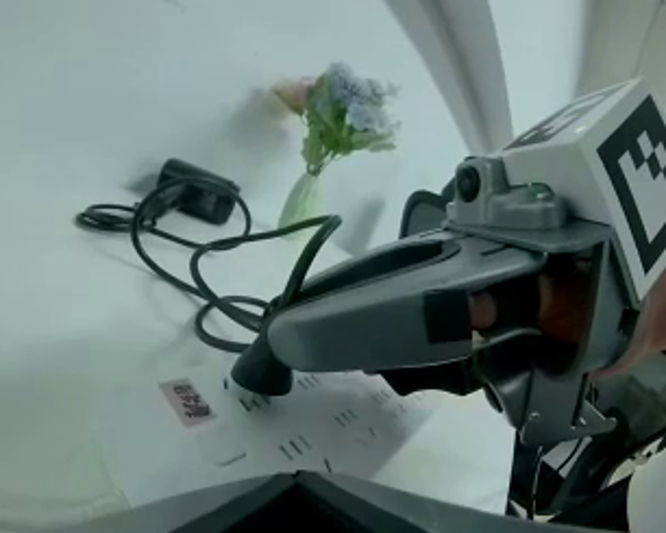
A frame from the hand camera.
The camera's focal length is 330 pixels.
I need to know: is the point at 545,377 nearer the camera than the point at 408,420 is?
Yes.
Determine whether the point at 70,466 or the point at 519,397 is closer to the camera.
The point at 70,466 is in front.
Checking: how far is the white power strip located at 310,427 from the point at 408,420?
My estimate is 7.8 cm.
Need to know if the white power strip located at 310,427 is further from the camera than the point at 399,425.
No.
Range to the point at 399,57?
About 85.3 cm.
